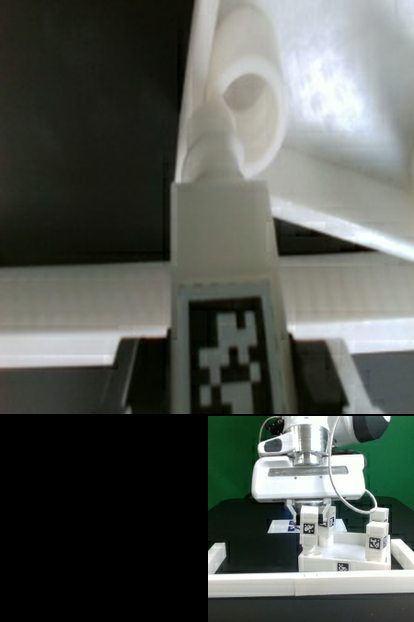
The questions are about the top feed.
So how far away from us is the slab at (329, 111) in this picture?
(a) 86 mm
(b) 148 mm
=> (b)
From where the camera is, is the spot at pixel (196, 233) the more distant one compared to the round socket at (246, 93)?
(a) Yes
(b) No
=> (b)
Pick the nearer of the spot at pixel (174, 174) and the spot at pixel (115, 70).
(a) the spot at pixel (174, 174)
(b) the spot at pixel (115, 70)
=> (b)
How do the spot at pixel (67, 283) and the spot at pixel (377, 222) compare, which is closer to the camera?
(a) the spot at pixel (67, 283)
(b) the spot at pixel (377, 222)
=> (b)
what's the real distance the slab at (329, 111) to the white rail at (74, 296)
(a) 110 mm
(b) 239 mm
(c) 162 mm
=> (c)
